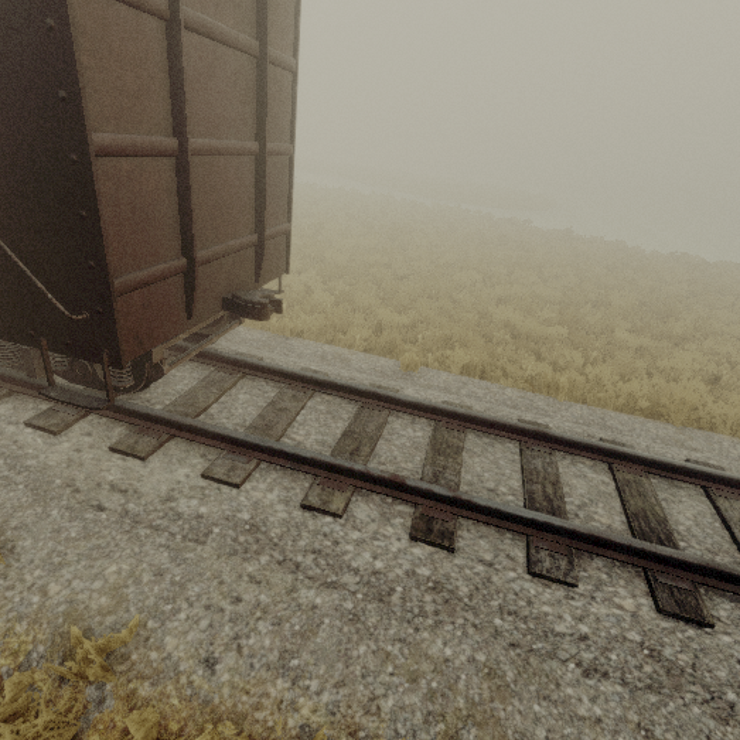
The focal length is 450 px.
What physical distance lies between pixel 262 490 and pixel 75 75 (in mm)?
3232

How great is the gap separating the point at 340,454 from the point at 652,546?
9.48 feet

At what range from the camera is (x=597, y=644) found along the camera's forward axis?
3235 mm

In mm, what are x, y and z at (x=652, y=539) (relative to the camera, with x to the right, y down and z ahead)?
(2588, 1566, 4122)

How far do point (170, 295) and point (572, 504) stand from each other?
4313 millimetres

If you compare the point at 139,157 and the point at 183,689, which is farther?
the point at 139,157

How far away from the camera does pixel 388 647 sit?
3087mm

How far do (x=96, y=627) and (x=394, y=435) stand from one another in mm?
3244

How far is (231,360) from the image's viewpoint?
19.5 feet

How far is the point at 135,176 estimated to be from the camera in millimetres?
3334

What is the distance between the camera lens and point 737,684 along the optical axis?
3094mm

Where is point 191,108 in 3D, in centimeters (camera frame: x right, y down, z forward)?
(-147, -214, 380)

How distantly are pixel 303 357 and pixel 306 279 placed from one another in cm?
511

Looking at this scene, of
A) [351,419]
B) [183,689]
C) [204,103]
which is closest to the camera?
[183,689]

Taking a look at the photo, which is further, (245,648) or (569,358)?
(569,358)

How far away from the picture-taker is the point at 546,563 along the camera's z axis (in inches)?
146

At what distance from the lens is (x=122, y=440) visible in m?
4.39

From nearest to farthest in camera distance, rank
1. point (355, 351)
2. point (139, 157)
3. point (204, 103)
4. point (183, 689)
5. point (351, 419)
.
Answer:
point (183, 689) → point (139, 157) → point (204, 103) → point (351, 419) → point (355, 351)

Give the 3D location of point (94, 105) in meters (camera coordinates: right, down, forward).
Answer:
(-1.73, -1.64, 2.88)

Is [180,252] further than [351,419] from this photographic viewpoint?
No

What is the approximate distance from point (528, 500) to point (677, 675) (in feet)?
5.45
